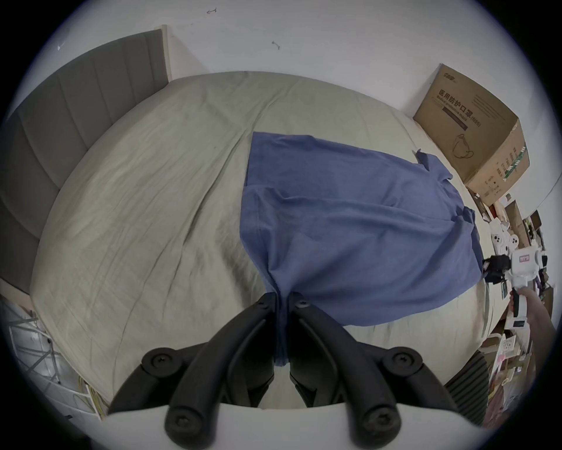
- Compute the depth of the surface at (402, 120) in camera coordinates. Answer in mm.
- 559 mm
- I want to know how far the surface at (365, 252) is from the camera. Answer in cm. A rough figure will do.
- 18 cm
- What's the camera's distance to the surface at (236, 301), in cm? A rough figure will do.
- 15 cm
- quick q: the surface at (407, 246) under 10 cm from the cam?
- no
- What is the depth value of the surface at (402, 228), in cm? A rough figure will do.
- 20 cm
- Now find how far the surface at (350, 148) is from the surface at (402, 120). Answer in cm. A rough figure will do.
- 65 cm
